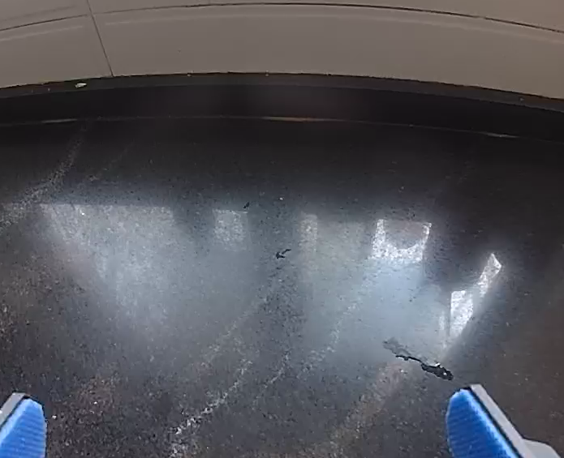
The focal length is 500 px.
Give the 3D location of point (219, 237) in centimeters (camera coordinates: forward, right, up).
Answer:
(39.2, -4.9, -0.6)

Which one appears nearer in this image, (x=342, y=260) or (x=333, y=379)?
(x=333, y=379)

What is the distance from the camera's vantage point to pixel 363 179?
0.421 meters

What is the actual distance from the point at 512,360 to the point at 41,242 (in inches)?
15.43

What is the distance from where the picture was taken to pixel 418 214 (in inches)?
15.64

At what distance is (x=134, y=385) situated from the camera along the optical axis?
321 mm

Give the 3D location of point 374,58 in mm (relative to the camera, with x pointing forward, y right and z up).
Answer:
(424, 84, 153)

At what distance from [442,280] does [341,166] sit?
0.136 metres

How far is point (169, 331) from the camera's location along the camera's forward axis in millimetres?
345

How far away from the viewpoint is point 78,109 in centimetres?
48.2

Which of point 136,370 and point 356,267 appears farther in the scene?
point 356,267

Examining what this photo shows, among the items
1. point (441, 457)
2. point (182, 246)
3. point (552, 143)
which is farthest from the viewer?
point (552, 143)

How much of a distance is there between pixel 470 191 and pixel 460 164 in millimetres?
32

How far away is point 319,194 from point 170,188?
0.128 meters

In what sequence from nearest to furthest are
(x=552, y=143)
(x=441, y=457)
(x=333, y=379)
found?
(x=441, y=457), (x=333, y=379), (x=552, y=143)

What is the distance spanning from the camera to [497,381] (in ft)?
1.017

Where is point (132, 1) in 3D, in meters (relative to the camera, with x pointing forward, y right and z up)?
(0.394, -0.129, 0.204)

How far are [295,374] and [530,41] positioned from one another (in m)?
0.343

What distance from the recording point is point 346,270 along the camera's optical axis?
14.52 inches

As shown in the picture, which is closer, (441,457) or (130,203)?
(441,457)

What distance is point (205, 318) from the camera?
350 millimetres

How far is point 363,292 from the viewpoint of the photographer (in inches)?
14.08

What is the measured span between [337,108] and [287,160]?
0.073 meters
